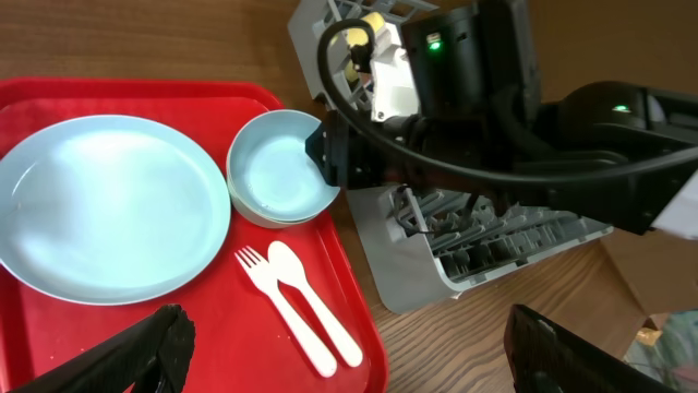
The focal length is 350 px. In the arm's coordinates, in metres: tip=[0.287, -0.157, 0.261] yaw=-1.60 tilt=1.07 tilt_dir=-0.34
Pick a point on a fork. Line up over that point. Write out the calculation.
Fork: pixel (280, 305)
Going straight down, the gripper lands at: (192, 377)
Error right in the image ≈ 0.071 m
Error up in the image ≈ 0.069 m
Image right, in the arm's axes = (cos(yaw), sin(yaw)) = (cos(-1.60), sin(-1.60)) = (-0.029, -1.000)
Image up, in the arm's axes = (-sin(yaw), cos(yaw)) = (1.000, -0.029)
Move = error right × image right + error up × image up = 0.071 × (-0.029, -1.000) + 0.069 × (1.000, -0.029) = (0.067, -0.073) m
Goal = tip + move = (0.287, -0.157) + (0.067, -0.073) = (0.354, -0.230) m
Length of the move = √(0.067² + (-0.073)²) = 0.099 m
Already lined up (within 0.02 m)? 0.099 ≥ 0.02, so no
